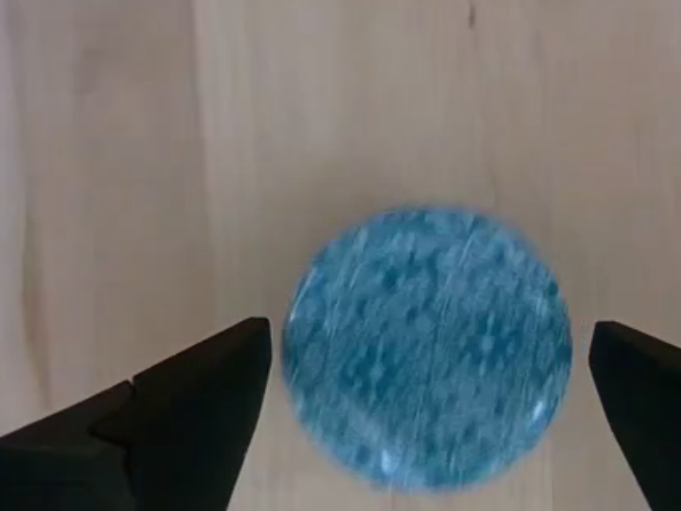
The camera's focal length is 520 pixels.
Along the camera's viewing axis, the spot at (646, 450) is 3 inches out.
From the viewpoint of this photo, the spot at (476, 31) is 6 inches away.
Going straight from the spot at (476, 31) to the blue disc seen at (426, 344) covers 4 inches.
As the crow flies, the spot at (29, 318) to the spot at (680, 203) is 7 inches.
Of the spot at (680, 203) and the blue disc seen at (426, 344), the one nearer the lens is the blue disc seen at (426, 344).
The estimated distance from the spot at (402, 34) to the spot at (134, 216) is 4 inches.
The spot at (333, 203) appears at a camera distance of 6 inches.
